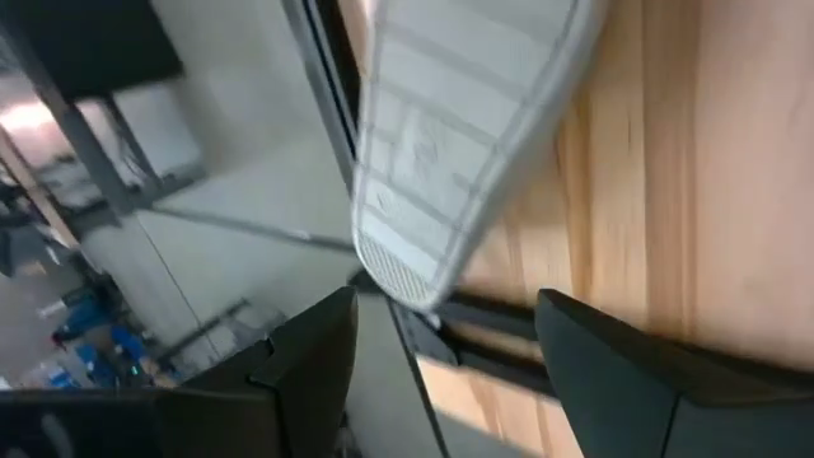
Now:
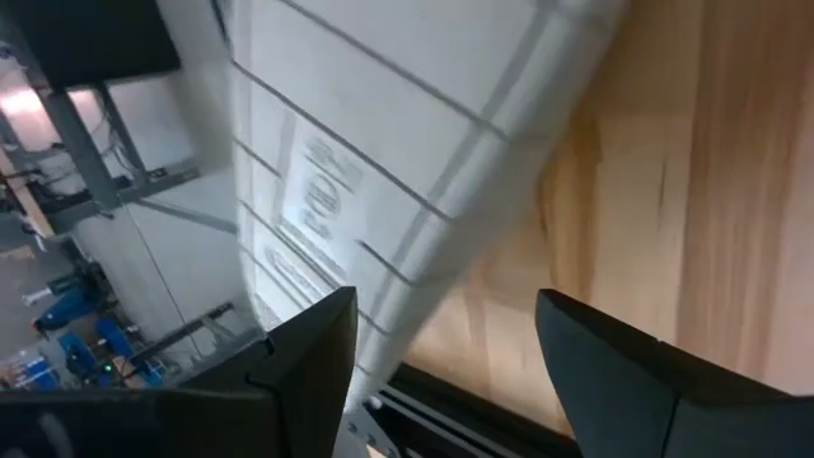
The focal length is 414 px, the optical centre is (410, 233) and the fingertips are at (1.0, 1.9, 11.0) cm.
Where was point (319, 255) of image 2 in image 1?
[420, 190]
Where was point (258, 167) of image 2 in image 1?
[376, 140]
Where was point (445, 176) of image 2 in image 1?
[507, 131]
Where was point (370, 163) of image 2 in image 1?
[455, 129]
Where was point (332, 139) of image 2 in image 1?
[431, 117]
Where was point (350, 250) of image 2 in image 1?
[442, 184]
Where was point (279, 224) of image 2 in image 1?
[391, 174]
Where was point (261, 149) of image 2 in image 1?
[383, 127]
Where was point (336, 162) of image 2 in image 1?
[434, 130]
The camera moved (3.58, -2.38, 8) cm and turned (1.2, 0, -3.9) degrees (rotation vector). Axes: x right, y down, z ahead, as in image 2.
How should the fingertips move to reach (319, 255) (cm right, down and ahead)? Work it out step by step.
Match in image 1: (420, 190)
Lens distortion: small
With the camera's turn undone = (420, 190) rotated by (-1.2, 0, 3.9) degrees = (423, 200)
Disparity in x = 423 - 319 = 104 px
Pixels from centre = 423 - 410 = 13 px
Depth = (focal length * move right - pixels from centre * move ahead) / disparity = (414 * 3.58 - 13 * 8) / 104 = (1482.12 - 104) / 104 = 1378.12 / 104 = 13.3 cm
Right of the camera = (x - centre x) * depth / focal length = (319 - 410) * 13.3 / 414 = -2.9 cm
Down from the camera = (y - centre y) * depth / focal length = (255 - 233) * 13.3 / 414 = 0.7 cm
Offset = (right, down, depth) - fingertips = (-2.9, 0.7, 13.3) - (1.0, 1.9, 11.0) = (-3.9, -1.2, 2.3) cm
Between the fingers? no
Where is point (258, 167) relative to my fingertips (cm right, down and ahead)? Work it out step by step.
Match in image 1: (376, 140)
Lens distortion: small
With the camera's turn undone = (376, 140) rotated by (-1.2, 0, 3.9) degrees = (382, 147)
Disparity in x = 382 - 258 = 124 px
Pixels from centre = 382 - 410 = -28 px
Depth = (focal length * move right - pixels from centre * move ahead) / disparity = (414 * 3.58 - (-28) * 8) / 124 = (1482.12 - (-224)) / 124 = 1706.12 / 124 = 13.8 cm
Right of the camera = (x - centre x) * depth / focal length = (258 - 410) * 13.8 / 414 = -5.1 cm
Down from the camera = (y - centre y) * depth / focal length = (167 - 233) * 13.8 / 414 = -2.2 cm
Offset = (right, down, depth) - fingertips = (-5.1, -2.2, 13.8) - (1.0, 1.9, 11.0) = (-6.1, -4.1, 2.8) cm
Between the fingers? no
